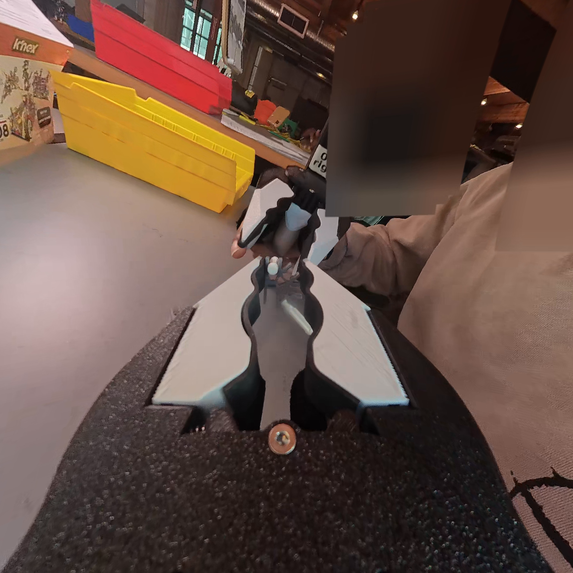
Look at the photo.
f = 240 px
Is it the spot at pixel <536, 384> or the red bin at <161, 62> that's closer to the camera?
the spot at pixel <536, 384>
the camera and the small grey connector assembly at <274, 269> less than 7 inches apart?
yes
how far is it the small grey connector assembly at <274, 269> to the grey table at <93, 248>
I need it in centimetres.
23.3 centimetres
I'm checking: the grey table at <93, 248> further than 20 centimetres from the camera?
yes
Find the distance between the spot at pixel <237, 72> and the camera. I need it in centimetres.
104.0 centimetres
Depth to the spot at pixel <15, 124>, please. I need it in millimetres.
304 millimetres
